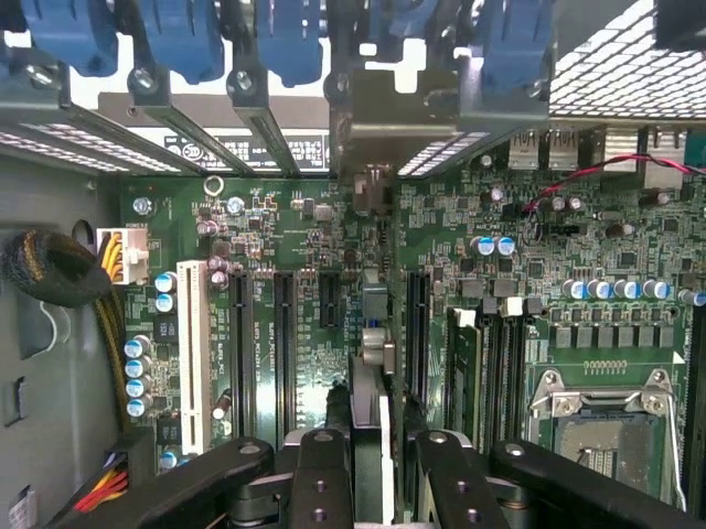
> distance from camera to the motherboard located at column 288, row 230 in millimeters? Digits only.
201
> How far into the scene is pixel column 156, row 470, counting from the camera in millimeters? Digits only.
200
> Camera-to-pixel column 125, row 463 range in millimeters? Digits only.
184
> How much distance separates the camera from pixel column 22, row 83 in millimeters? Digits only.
87
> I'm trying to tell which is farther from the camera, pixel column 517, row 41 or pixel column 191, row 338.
pixel column 191, row 338
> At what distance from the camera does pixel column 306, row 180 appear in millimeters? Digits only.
200
